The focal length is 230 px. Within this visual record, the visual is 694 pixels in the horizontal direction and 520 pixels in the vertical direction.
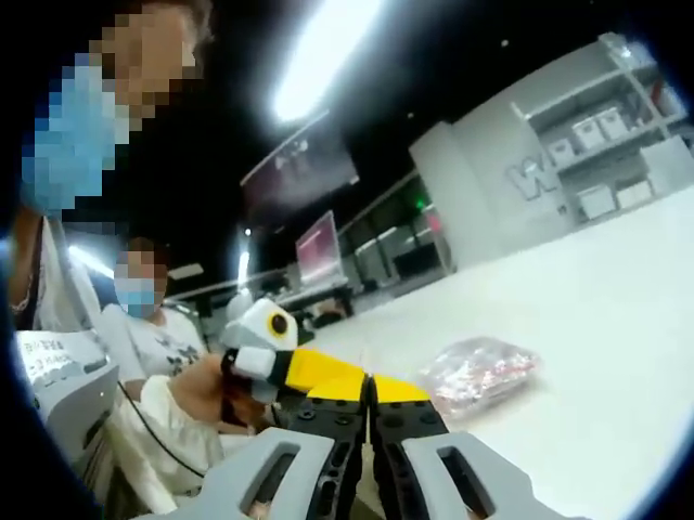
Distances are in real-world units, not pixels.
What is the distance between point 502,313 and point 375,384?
24.2cm

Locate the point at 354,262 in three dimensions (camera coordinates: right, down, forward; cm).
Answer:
(-19.3, -16.8, 516.2)

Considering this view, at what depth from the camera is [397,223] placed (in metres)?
4.065

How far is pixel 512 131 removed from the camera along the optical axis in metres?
2.037

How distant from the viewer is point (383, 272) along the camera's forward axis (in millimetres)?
4534

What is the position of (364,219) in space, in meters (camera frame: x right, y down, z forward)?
(0.045, -1.046, 4.666)

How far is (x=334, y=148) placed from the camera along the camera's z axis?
0.743 m

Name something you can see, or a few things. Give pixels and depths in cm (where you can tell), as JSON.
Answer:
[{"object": "seated person", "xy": [146, 330]}, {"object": "bag", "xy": [478, 374], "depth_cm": 11.6}]

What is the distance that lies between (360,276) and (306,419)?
5003 mm

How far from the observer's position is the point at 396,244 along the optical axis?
13.769 feet

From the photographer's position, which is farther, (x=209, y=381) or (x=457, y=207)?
(x=457, y=207)

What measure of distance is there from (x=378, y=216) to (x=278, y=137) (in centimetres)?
254.9

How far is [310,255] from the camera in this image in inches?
36.48

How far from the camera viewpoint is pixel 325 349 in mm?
421

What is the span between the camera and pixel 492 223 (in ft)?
8.034

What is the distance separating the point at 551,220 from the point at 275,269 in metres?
5.055

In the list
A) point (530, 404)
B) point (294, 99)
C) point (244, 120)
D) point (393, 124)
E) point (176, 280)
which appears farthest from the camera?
point (176, 280)

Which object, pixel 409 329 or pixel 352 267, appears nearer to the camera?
pixel 409 329
